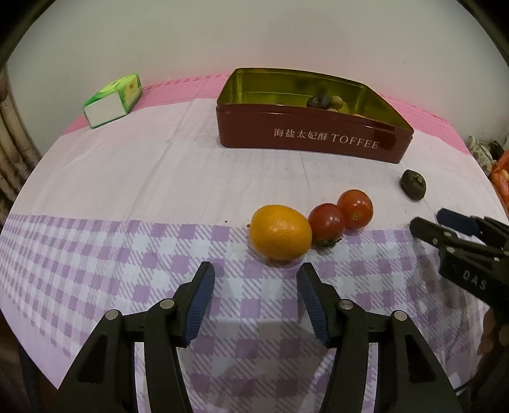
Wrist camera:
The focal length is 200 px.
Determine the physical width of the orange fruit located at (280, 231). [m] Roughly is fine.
0.04
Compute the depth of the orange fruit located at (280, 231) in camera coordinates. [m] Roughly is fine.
0.11
